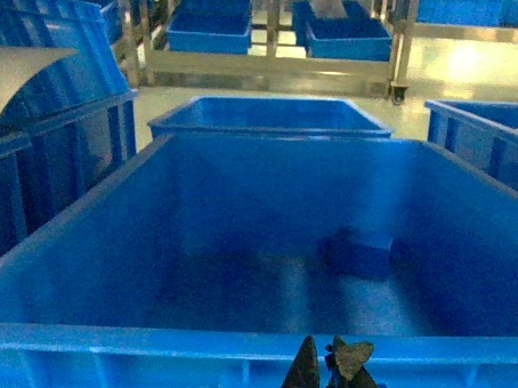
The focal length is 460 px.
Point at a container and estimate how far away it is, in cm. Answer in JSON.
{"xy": [205, 114], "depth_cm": 95.9}
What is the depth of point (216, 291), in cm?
52.4
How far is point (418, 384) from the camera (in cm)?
17.4
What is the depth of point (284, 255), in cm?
60.2
